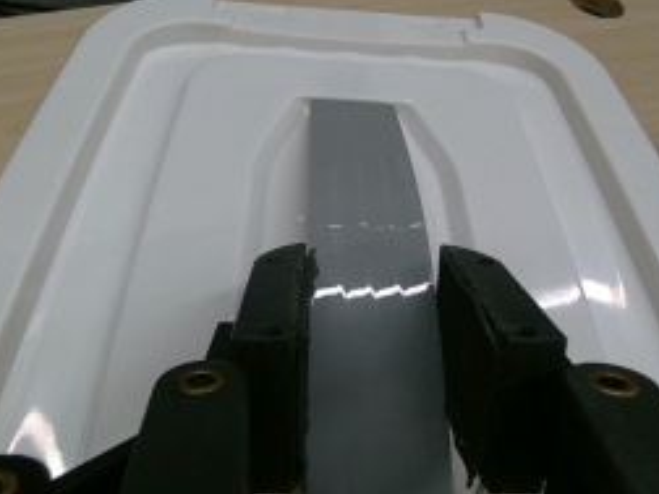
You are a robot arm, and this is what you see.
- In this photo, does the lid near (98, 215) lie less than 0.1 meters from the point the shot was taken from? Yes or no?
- no
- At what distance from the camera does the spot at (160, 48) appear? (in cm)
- 22.2 centimeters
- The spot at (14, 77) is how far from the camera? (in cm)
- 34.5 centimeters
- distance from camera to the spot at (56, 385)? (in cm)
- 12.7 centimeters
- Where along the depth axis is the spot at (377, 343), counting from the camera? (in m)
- 0.096 meters
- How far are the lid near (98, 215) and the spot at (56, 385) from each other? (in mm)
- 61 millimeters
